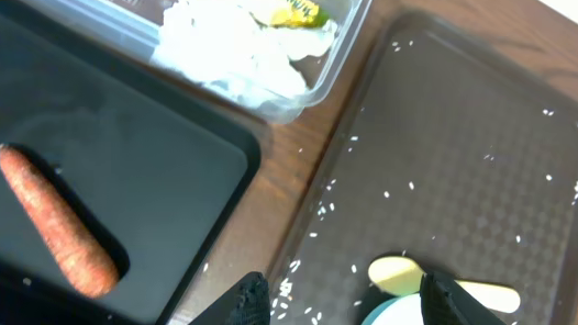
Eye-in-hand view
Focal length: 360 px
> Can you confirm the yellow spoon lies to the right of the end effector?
Yes
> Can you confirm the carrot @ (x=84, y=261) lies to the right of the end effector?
No
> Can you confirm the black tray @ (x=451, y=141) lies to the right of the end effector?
Yes
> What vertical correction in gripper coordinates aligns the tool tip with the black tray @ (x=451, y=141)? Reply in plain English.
Go 69 mm down.
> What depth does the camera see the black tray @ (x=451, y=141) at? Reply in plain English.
Its depth is about 371 mm.
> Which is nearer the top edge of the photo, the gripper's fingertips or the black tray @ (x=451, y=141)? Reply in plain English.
The black tray @ (x=451, y=141) is closer to the top edge than the gripper's fingertips.
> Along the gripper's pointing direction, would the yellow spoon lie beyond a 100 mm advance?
Yes
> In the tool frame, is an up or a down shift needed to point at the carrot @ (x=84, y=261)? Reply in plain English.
The gripper should go down.
